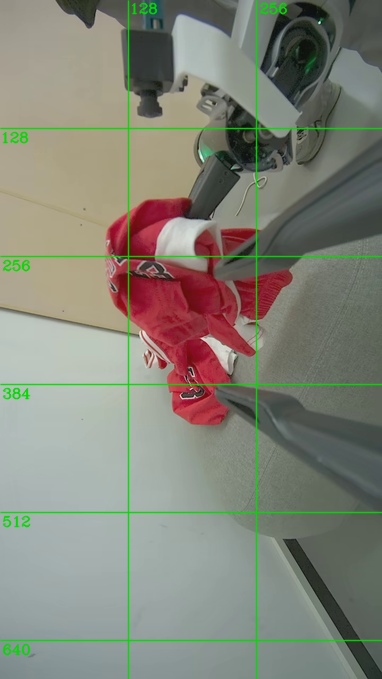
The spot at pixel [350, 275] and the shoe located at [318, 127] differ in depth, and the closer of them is the spot at pixel [350, 275].
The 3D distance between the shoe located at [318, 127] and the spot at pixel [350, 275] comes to 810 mm.
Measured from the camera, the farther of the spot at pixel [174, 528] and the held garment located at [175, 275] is the spot at pixel [174, 528].
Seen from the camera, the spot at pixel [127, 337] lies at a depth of 1668 mm.
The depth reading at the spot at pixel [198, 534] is 611 mm.
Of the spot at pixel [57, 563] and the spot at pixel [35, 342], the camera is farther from the spot at pixel [35, 342].
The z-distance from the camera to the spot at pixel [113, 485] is 659 mm.
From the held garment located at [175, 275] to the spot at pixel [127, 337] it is 1563 mm.
